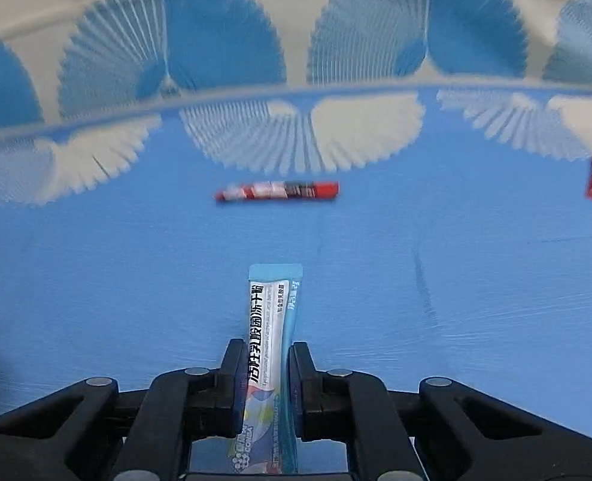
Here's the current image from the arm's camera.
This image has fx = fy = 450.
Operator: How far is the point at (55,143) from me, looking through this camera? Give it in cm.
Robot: About 48.4 centimeters
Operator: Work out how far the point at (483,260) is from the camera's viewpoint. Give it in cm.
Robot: About 30.1 centimeters
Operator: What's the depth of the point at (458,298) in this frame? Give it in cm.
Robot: About 27.6 centimeters
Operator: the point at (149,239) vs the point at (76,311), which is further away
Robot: The point at (149,239)
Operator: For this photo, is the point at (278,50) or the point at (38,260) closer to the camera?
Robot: The point at (38,260)
